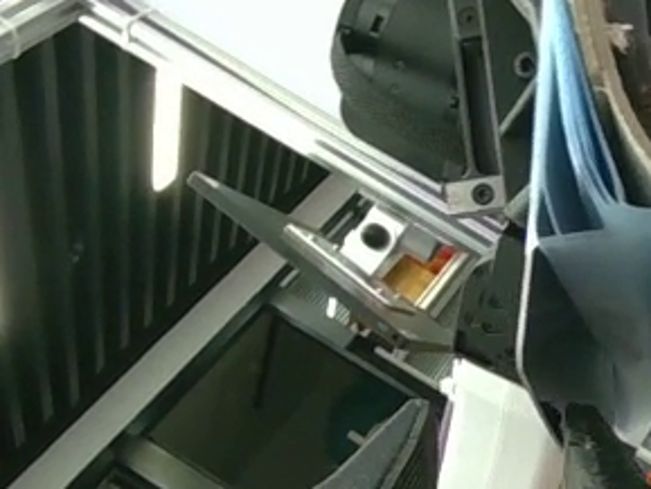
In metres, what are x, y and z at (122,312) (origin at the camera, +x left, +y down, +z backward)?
(0.810, 0.288, -4.304)

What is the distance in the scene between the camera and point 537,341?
0.138 metres

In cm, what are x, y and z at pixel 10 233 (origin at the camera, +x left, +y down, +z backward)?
(99.2, -2.9, -345.4)

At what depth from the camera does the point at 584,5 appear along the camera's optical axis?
0.487 ft

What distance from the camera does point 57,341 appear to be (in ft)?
13.145

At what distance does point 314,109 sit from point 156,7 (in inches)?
6.43

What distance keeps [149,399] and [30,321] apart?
0.818 m

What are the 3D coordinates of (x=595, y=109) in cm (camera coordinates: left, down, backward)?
(-4.1, -2.1, -14.4)

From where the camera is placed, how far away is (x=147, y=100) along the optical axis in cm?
373.9

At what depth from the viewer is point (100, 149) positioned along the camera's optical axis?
364.2 cm

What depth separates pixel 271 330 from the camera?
5.195 metres

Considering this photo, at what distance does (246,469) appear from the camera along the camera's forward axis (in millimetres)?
4688

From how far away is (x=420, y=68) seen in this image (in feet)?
1.095

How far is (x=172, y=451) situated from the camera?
456.7 cm
